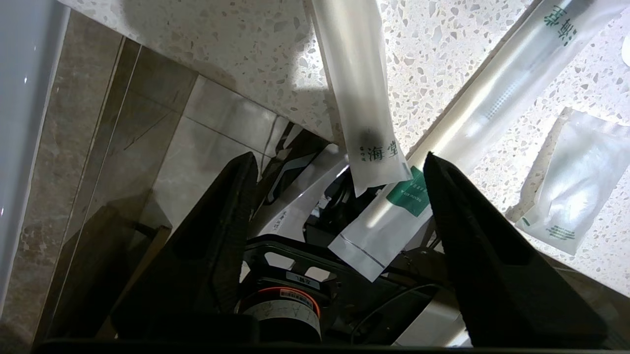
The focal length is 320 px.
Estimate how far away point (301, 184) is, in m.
0.916
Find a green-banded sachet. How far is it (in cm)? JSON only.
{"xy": [492, 108], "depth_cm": 19.5}
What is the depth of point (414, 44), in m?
0.177
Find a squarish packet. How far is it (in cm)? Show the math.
Position in the image: (575, 187)
Opposite edges: (548, 243), (607, 121)
Size in the image = √((607 − 548)² + (243 − 121)²) = 136 px
Actual size ≈ 8.8 cm
Depth = focal length × actual size / size in the image = 320 × 8.8 / 136 = 20.7 cm
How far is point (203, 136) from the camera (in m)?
1.080
